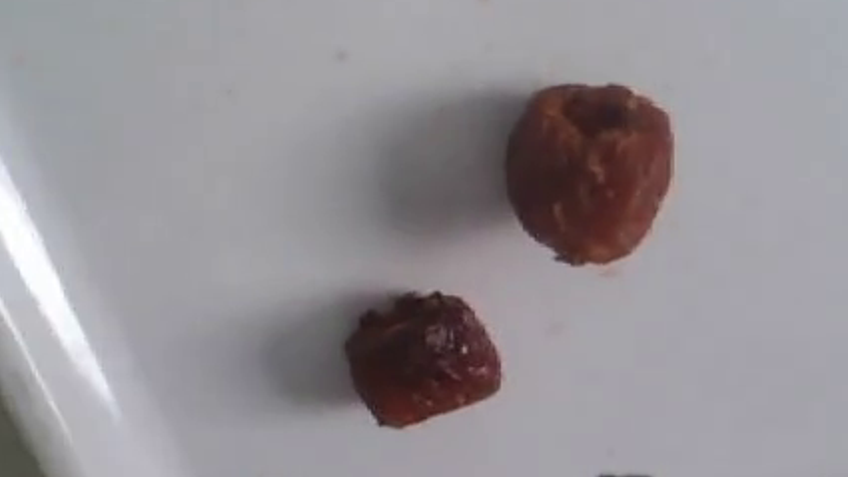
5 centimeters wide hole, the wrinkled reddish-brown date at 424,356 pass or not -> Yes
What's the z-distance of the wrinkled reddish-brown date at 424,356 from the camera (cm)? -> I'd estimate 16.2 centimeters.
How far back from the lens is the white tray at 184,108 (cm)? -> Its depth is about 15.7 centimeters.
